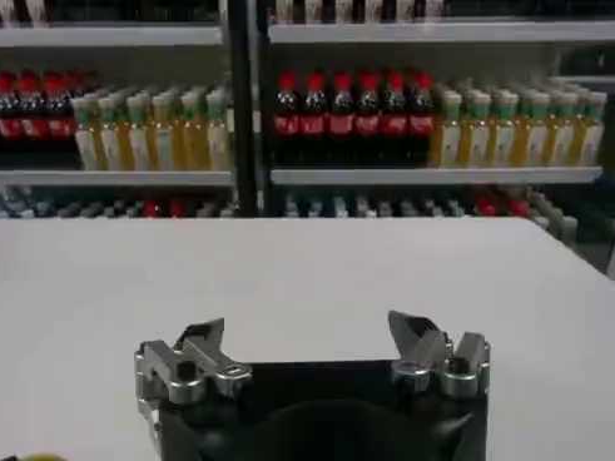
**How far apart are the spot at [78, 316] and the spot at [423, 54] in real space, point to point?
[a] 33.5 centimetres [b] 64.9 centimetres [c] 243.5 centimetres [d] 125.7 centimetres**
d

**How far apart are the spot at [49, 290] and the spot at [323, 89] in real space, point to point?
[a] 47.1 centimetres [b] 84.9 centimetres**
b

**How far apart are the spot at [388, 199] and the spot at [189, 117] in real space, point to point?
[a] 30.0 centimetres [b] 65.7 centimetres [c] 13.7 centimetres**
b

**Find the distance between the spot at [388, 199] and the camera.
[a] 134.6 centimetres [b] 82.8 centimetres**
a

